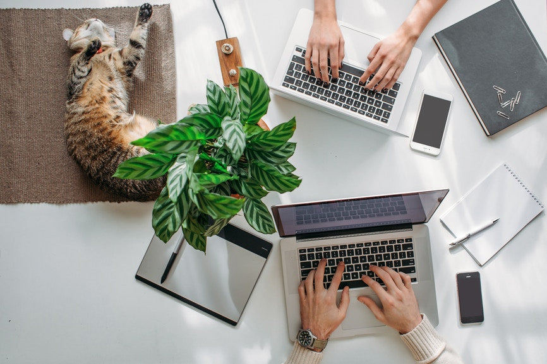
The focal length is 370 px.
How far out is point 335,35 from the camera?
39.6 inches

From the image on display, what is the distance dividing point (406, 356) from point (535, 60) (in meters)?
0.92

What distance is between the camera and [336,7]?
1106 mm

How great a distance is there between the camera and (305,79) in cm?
102

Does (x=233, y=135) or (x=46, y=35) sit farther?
(x=46, y=35)

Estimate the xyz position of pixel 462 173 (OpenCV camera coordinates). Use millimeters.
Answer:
(549, -24, 1084)

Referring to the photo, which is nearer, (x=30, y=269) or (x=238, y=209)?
(x=238, y=209)

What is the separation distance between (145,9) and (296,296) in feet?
3.12

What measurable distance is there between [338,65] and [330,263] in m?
0.55

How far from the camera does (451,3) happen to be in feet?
3.60

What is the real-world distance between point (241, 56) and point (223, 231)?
0.52m

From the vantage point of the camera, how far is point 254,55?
1102 mm

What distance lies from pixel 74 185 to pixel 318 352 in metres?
0.86

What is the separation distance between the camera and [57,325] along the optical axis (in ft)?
3.55

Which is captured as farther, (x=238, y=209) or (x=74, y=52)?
(x=74, y=52)

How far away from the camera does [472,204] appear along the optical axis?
3.53 feet

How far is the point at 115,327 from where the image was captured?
1.08 metres

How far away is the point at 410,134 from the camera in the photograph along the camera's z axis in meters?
1.08

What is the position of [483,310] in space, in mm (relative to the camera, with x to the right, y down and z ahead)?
(599, 366, 1062)

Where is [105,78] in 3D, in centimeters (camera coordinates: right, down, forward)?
(-51, -32, 114)

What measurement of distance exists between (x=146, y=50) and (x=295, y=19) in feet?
1.51
